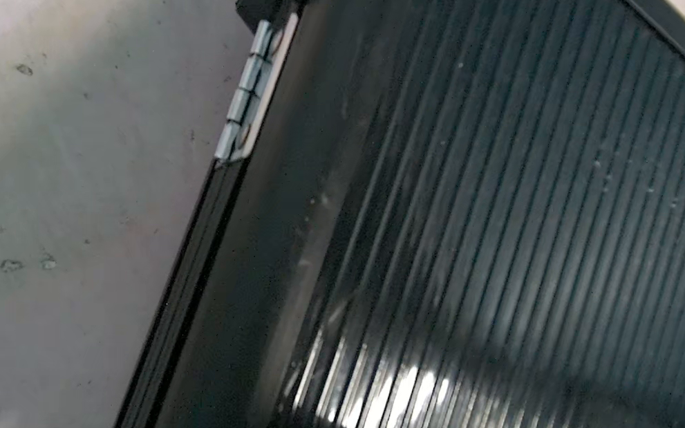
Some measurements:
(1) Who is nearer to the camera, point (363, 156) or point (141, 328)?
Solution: point (363, 156)
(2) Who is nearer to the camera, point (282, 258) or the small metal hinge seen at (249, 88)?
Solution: point (282, 258)
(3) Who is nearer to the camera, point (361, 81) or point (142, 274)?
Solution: point (361, 81)
